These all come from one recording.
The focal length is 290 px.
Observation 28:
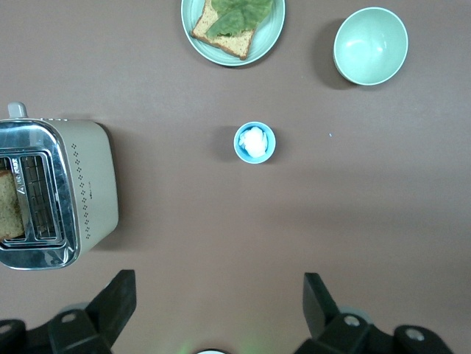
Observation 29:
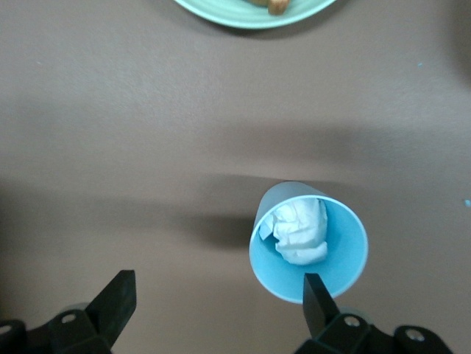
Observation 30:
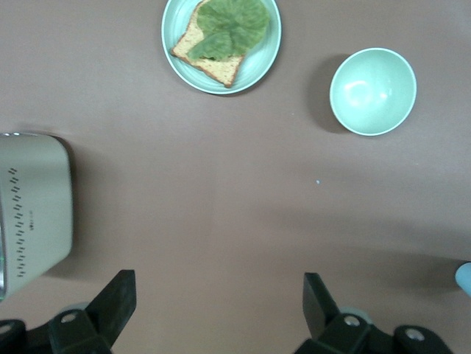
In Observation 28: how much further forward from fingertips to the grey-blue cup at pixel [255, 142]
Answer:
0.427 m.
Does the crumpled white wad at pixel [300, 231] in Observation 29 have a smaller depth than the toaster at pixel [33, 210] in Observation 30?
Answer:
Yes.
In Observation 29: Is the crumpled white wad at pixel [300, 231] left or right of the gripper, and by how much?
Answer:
Right: 0.060 m.
